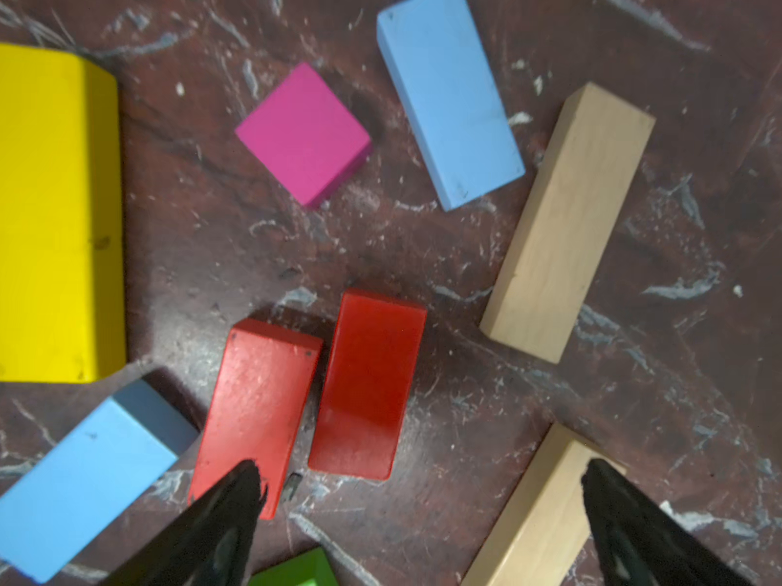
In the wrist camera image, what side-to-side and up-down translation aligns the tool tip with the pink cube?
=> left 3.7 cm, up 8.2 cm
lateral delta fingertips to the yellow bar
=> left 11.3 cm
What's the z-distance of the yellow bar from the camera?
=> 9.7 cm
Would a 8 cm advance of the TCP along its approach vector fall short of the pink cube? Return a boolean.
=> false
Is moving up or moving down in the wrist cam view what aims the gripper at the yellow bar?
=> up
